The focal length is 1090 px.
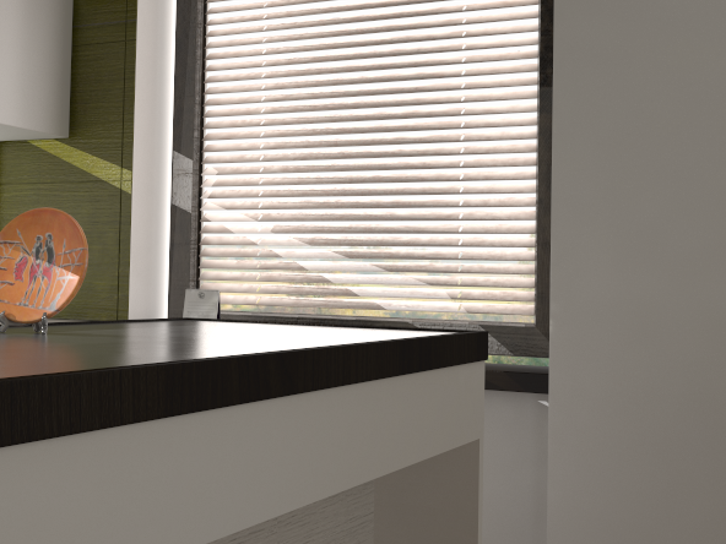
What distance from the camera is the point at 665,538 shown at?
2413 millimetres

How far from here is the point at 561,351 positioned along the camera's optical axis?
98.7 inches

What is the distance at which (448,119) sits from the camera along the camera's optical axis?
13.3 metres

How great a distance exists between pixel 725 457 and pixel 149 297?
5.45 ft

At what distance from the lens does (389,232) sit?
300 cm

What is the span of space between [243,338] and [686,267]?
1.17 m

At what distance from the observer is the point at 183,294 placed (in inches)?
127

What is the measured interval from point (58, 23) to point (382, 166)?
3.46 ft

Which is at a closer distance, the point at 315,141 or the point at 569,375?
the point at 569,375

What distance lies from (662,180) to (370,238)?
888 millimetres

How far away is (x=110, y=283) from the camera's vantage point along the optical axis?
314 cm

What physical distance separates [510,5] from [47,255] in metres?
1.66

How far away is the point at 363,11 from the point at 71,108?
9.91 m

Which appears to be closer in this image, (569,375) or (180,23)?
(569,375)

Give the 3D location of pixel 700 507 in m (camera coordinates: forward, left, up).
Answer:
(2.39, -0.71, -0.50)

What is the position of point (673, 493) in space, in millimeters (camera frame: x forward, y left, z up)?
(2407, -662, -472)

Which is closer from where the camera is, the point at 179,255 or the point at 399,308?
the point at 399,308

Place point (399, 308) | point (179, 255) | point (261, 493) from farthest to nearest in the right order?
1. point (179, 255)
2. point (399, 308)
3. point (261, 493)

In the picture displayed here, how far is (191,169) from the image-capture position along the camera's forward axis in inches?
127

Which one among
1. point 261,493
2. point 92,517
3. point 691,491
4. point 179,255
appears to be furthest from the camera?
point 179,255

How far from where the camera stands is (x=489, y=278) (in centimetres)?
291

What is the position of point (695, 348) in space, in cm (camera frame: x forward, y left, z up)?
(239, -71, -16)

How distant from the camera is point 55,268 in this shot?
1.61 metres
